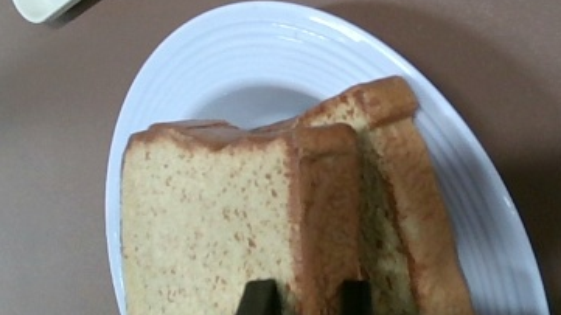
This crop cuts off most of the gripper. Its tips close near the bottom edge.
jaw tip to the plate @ (236, 39) distance: 10.4 cm.
